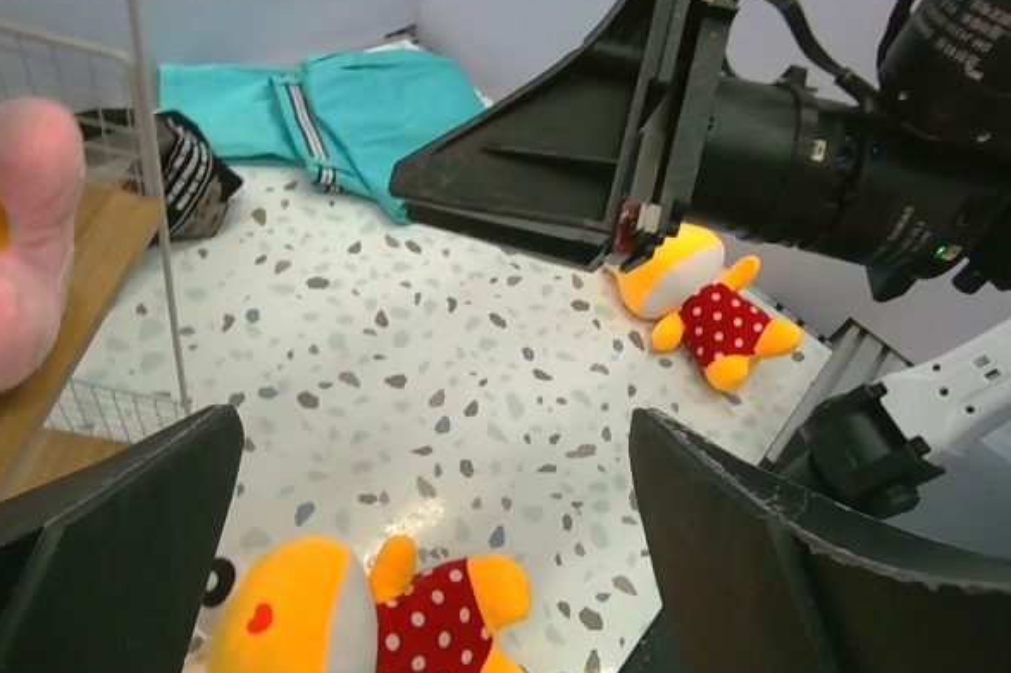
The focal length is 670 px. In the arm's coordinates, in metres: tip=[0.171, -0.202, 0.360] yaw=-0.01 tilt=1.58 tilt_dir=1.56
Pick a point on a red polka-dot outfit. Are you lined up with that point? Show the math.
Red polka-dot outfit: at (434, 637)
Spot straight below the gripper: below the picture
Offset right in the picture ≈ 0.057 m
Offset up in the picture ≈ 0.039 m
Picture right, in the arm's axes = (cos(yaw), sin(yaw)) = (cos(-0.01), sin(-0.01)) = (1.000, -0.010)
Picture up, in the arm's axes = (-sin(yaw), cos(yaw)) = (0.010, 1.000)
Move = offset right × picture right + offset up × picture up = 0.057 × (1.000, -0.010) + 0.039 × (0.010, 1.000) = (0.057, 0.038) m
Goal = tip + move = (0.171, -0.202) + (0.057, 0.038) = (0.228, -0.164) m
Length of the move = √(0.057² + 0.038²) = 0.069 m
Lined up (within 0.02 m)? 0.069 ≥ 0.02, so no
